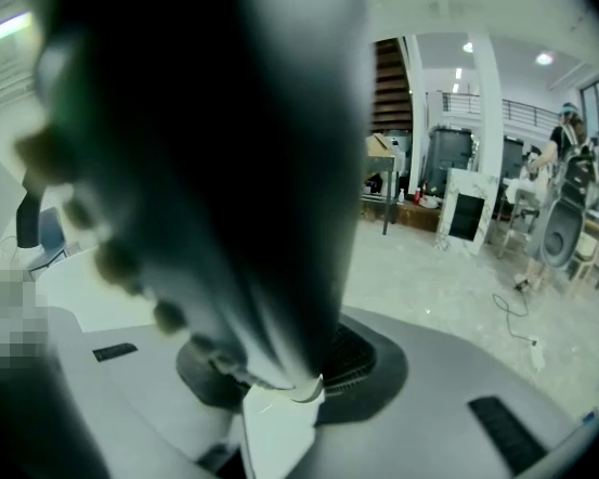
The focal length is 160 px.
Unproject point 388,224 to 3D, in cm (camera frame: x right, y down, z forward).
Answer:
(116.7, -17.8, 200.4)

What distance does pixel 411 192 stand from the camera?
193.8 centimetres

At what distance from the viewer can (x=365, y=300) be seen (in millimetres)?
984

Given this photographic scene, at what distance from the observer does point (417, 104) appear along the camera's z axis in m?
1.440

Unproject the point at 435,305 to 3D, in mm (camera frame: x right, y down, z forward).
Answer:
(872, 434, 853)

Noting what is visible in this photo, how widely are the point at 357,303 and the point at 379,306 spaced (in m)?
0.135

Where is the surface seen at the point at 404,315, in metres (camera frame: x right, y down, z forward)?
(0.613, 0.455, 0.835)

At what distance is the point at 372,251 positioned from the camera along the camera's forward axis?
1.478m

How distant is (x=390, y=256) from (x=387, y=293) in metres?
0.491

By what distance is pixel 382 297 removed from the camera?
98.8cm

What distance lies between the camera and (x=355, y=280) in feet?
3.813

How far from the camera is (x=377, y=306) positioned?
0.931 m

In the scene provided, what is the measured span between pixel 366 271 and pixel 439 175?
1646 millimetres

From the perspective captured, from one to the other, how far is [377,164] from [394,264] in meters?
1.006

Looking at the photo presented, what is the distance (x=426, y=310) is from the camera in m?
0.838

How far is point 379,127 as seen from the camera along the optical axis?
122.42 inches

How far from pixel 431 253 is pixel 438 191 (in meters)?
0.933
